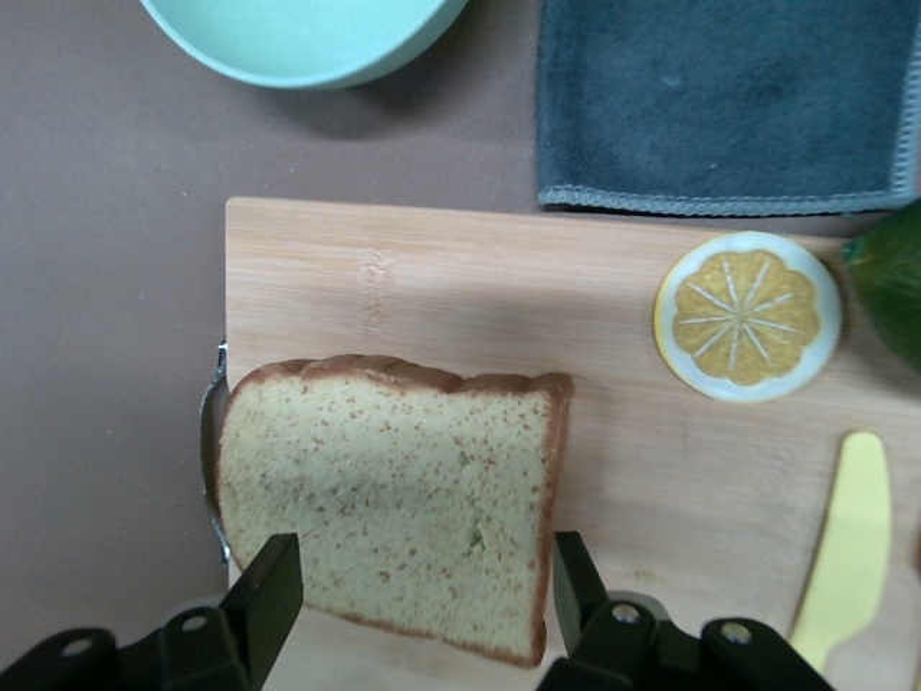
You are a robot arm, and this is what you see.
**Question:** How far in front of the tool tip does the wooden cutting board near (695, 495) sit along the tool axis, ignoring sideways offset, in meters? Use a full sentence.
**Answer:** The approach depth from the fingertips to the wooden cutting board near (695, 495) is about 0.042 m.

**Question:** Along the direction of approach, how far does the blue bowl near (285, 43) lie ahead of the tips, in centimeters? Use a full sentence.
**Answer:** Measured along the approach axis, the fingertips are short of the blue bowl near (285, 43) by 5.9 cm.

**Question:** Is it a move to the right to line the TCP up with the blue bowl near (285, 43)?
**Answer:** no

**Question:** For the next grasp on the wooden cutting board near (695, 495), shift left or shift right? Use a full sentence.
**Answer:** Relative to the end effector, the wooden cutting board near (695, 495) falls on the right.

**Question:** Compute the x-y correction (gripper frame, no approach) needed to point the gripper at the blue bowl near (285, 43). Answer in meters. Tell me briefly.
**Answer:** Move the gripper 0.054 m left and 0.166 m up.

